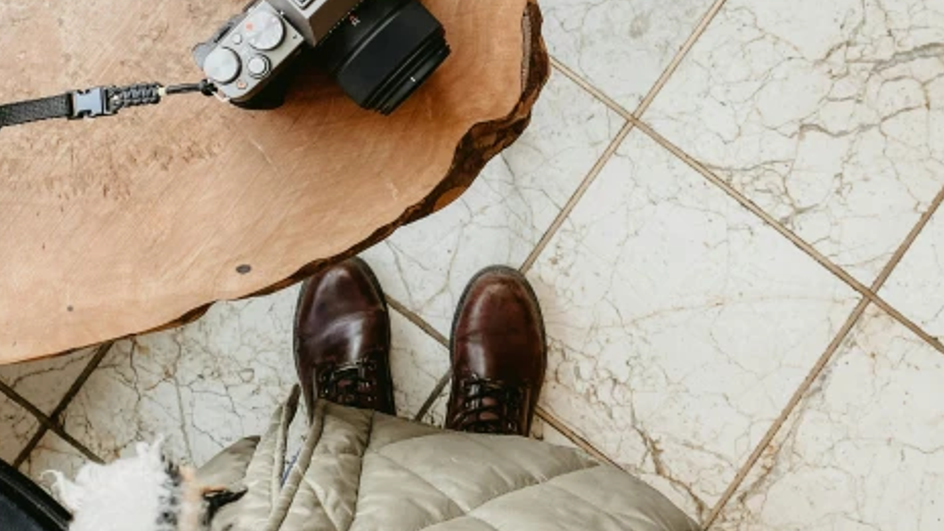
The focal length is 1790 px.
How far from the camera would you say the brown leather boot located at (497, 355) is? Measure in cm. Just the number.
159.7
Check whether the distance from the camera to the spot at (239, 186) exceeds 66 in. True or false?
false
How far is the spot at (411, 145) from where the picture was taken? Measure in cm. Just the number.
118.6
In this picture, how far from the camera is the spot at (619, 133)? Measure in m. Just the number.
1.677
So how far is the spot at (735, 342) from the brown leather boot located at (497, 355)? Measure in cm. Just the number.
23.0
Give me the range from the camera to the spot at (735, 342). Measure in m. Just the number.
1.657
